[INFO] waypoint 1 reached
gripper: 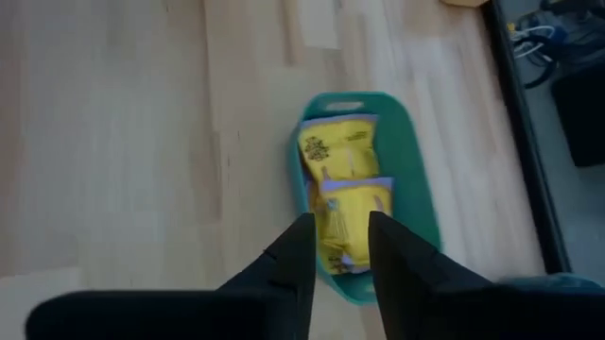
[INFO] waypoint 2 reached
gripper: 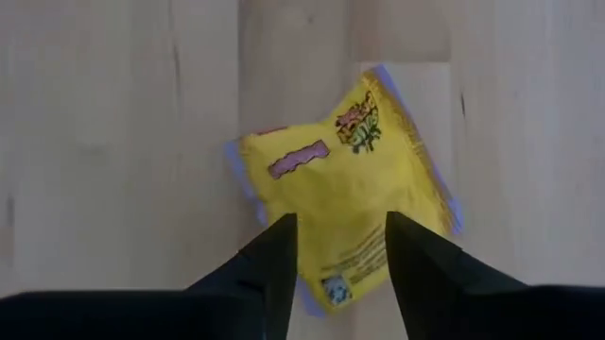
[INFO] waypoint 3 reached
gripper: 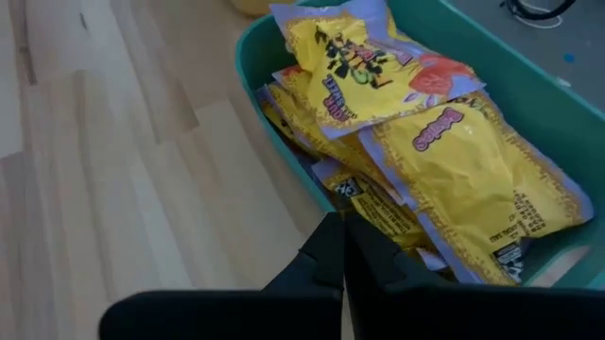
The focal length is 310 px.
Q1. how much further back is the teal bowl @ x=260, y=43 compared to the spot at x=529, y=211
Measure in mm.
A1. 29

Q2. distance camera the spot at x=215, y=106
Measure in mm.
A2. 194

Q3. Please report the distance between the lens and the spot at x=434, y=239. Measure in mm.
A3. 114

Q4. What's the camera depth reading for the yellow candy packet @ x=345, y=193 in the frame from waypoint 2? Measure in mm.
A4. 112

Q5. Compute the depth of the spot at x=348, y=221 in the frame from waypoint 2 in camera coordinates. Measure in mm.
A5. 114

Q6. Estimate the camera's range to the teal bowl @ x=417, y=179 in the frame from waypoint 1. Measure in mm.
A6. 262

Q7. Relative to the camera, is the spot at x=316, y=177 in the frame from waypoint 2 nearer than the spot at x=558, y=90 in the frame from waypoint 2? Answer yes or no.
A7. yes

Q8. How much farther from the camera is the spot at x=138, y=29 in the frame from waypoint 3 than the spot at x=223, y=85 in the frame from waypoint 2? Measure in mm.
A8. 100

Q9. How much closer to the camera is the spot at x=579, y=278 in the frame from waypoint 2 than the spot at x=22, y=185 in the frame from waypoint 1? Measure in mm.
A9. 62

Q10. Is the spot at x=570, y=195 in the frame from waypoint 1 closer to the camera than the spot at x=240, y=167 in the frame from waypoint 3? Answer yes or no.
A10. no

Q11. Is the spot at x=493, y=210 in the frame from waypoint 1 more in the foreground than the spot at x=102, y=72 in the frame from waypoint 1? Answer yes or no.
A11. no

